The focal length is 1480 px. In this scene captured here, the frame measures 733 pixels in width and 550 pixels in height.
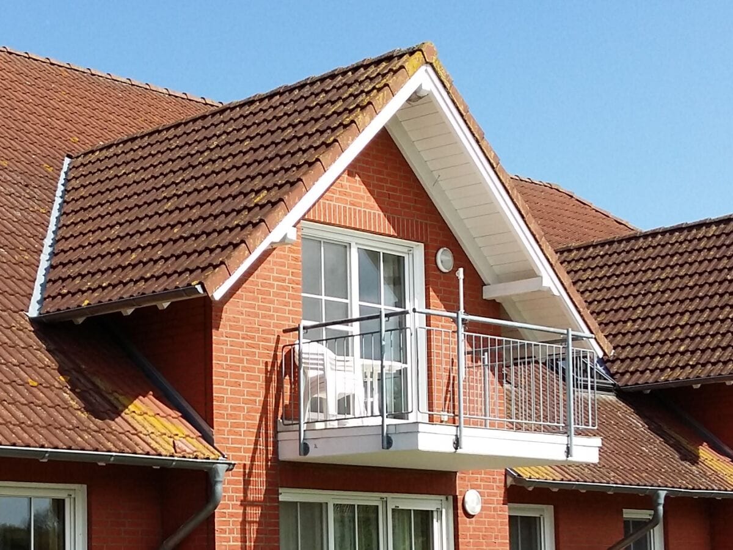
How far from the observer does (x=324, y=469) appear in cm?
1280

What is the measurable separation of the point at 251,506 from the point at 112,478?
124 cm

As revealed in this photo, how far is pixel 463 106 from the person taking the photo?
1363cm

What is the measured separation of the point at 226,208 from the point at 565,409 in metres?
4.83

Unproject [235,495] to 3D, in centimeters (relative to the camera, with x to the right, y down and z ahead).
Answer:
(-106, 179, 1193)

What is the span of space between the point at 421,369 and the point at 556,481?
1.83 m

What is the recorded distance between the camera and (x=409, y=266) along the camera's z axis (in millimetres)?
14336

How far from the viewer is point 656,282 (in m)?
18.6

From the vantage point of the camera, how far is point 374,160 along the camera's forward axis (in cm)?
1404

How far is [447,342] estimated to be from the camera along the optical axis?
14.2m

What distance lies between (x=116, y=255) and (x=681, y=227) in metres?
9.15

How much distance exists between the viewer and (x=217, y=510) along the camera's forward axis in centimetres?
1170

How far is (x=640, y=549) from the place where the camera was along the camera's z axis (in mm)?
16969

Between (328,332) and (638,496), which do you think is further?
(638,496)

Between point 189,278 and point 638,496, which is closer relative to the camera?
point 189,278

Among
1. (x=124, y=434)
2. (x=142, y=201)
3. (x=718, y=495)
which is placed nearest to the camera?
(x=124, y=434)

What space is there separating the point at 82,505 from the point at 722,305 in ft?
29.9

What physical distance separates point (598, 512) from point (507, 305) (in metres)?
2.77

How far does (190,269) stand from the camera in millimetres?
11586

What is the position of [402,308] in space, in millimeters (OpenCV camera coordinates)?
(350, 320, 14188)

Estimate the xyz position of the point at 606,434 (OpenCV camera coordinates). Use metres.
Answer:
(2.66, 1.77, 16.39)

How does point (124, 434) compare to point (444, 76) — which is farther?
point (444, 76)

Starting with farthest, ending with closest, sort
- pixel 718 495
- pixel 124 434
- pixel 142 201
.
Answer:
pixel 718 495 > pixel 142 201 > pixel 124 434
